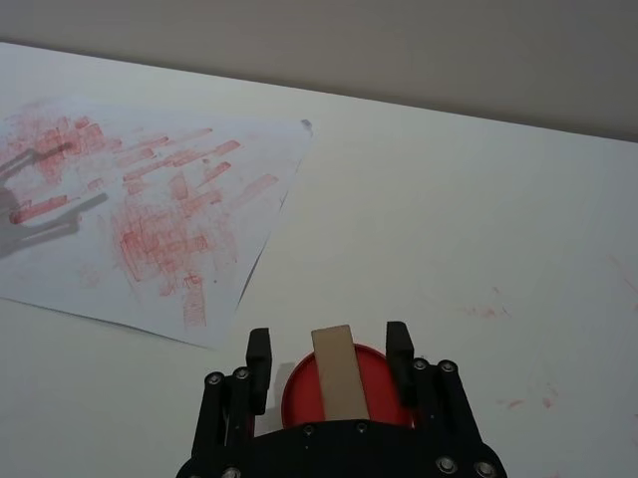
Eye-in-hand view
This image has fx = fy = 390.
Prompt: depth of pixel (503, 364)
Write numbers in words.
Response: Twenty-one centimetres.

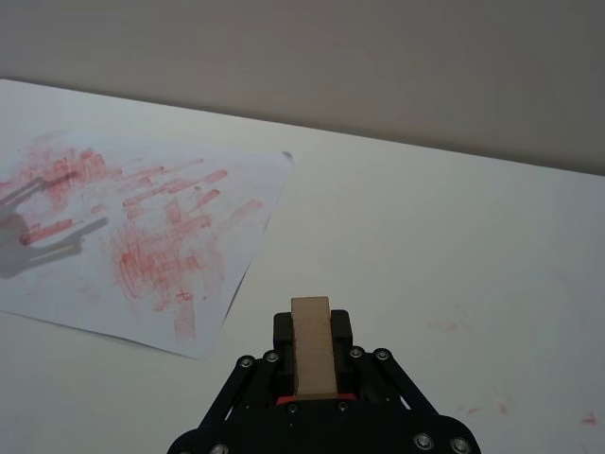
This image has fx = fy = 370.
Prompt: depth of the table at (454, 326)
Write numbers in words.
Response: Twenty-four centimetres.

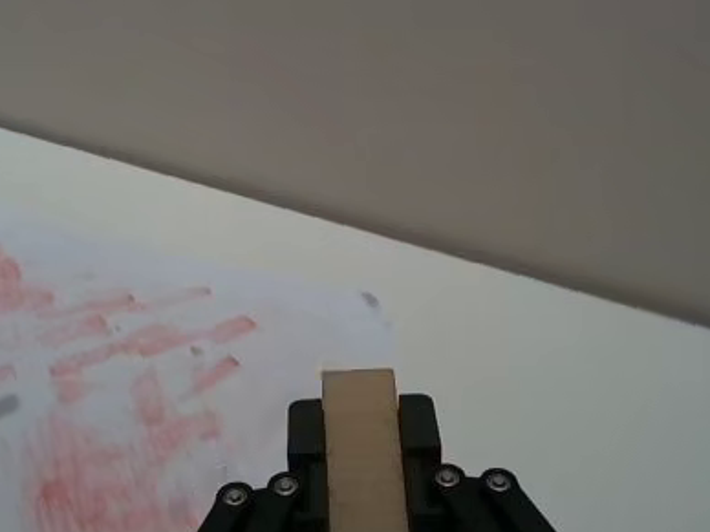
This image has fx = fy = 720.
Prompt: depth of pixel (132, 63)
Write numbers in words.
Response: Forty-two centimetres.

